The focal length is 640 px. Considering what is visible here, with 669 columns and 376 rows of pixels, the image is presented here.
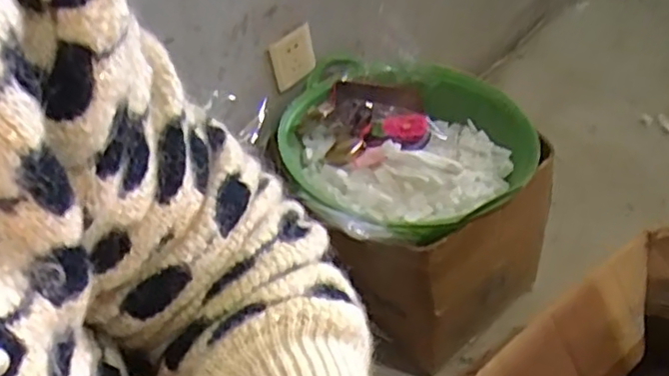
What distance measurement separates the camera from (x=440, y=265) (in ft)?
2.904

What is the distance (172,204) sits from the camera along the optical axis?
0.256m

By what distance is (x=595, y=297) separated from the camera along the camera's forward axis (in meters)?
0.800

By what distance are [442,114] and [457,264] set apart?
311 mm

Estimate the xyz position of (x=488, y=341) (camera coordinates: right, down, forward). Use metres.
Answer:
(0.256, 0.255, 1.069)

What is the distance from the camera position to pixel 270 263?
0.294m

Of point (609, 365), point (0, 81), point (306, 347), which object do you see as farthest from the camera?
point (609, 365)

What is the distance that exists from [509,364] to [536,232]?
1.115ft

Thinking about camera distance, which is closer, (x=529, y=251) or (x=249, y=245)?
(x=249, y=245)

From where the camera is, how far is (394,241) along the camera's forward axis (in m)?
0.838

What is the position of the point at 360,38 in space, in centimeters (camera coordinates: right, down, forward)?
(4.7, -26.2, 113.0)

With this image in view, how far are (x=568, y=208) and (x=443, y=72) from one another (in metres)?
0.364

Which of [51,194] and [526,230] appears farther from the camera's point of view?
[526,230]

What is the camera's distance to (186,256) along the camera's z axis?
0.271 metres

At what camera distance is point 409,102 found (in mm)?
1069

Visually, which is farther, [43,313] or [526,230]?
[526,230]

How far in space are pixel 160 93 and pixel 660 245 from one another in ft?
2.520

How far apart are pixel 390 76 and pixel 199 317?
90.7 centimetres

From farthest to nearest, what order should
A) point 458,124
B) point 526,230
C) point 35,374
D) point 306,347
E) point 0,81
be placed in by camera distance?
1. point 458,124
2. point 526,230
3. point 306,347
4. point 35,374
5. point 0,81

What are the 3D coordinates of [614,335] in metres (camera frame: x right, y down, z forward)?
(0.358, 0.188, 0.821)

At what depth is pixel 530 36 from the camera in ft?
5.523

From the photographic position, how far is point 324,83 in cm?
106.8

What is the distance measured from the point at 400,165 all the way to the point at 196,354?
0.711 m
